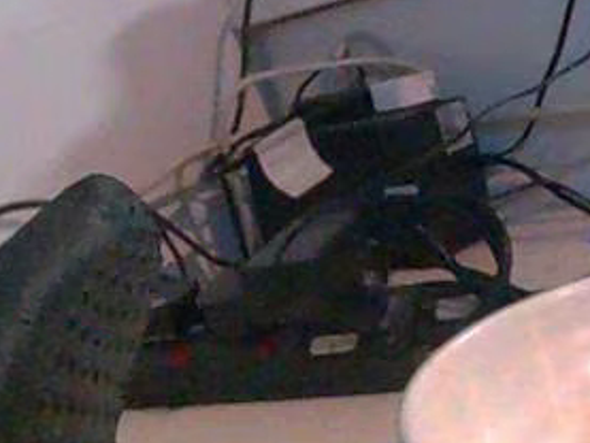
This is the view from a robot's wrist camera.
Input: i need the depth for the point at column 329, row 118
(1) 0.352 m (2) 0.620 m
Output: (2) 0.620 m
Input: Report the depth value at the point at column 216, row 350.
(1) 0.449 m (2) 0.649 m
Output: (1) 0.449 m
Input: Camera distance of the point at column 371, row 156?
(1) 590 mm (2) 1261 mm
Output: (1) 590 mm
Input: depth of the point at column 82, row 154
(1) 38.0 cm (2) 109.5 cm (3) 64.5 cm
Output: (3) 64.5 cm
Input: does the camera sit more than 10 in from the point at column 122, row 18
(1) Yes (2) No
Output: (1) Yes
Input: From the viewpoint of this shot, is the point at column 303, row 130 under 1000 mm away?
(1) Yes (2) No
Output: (1) Yes
